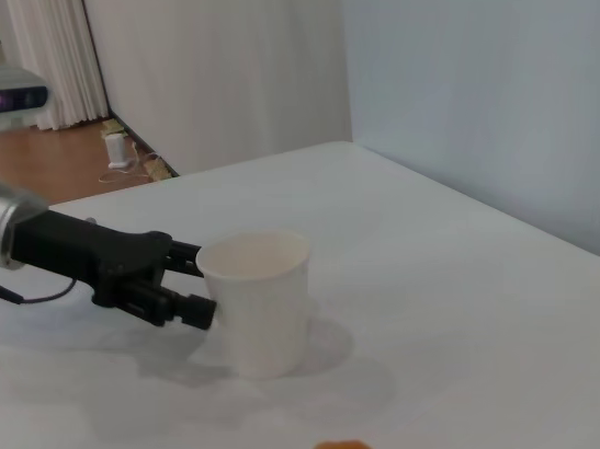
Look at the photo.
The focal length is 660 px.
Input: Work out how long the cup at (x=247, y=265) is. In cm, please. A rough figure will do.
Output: Looks like 10 centimetres.
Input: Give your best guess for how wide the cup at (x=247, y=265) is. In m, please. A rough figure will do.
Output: About 0.06 metres.
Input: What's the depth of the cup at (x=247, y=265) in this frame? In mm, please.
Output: 458 millimetres or so.
